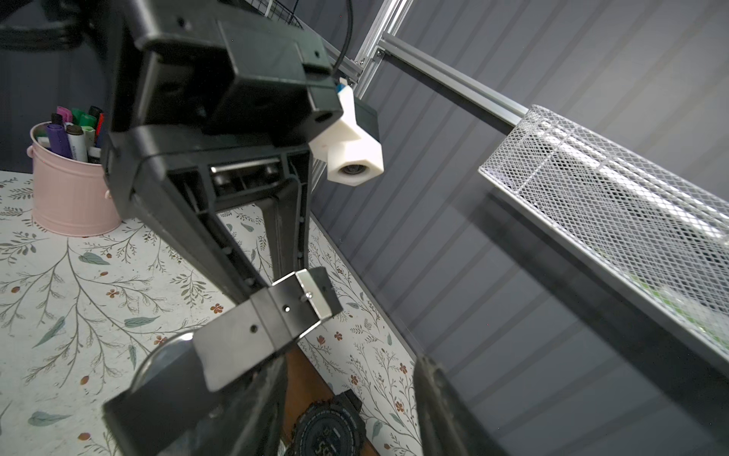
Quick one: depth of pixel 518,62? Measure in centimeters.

~46.9 cm

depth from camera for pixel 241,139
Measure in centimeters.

~9.4 cm

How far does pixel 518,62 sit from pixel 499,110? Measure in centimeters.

~8.4 cm

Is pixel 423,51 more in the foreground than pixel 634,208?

no

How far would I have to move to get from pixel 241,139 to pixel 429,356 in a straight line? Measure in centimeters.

~59.4 cm

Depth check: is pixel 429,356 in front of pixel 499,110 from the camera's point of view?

no

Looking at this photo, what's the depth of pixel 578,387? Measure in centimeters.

~41.0 cm

